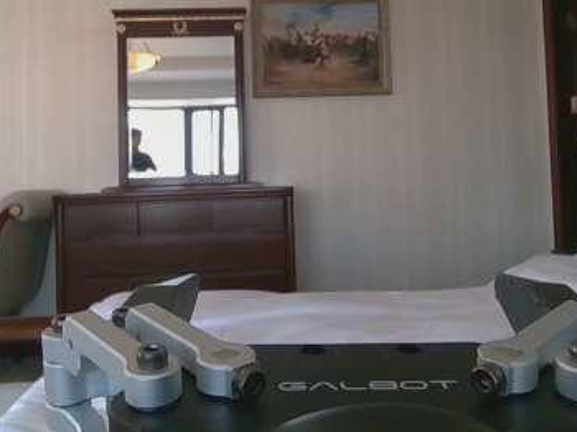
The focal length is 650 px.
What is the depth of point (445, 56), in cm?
380.8
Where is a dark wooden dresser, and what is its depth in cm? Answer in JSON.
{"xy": [129, 238], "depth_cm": 310.3}
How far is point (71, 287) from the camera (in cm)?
305.5
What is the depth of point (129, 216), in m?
3.112
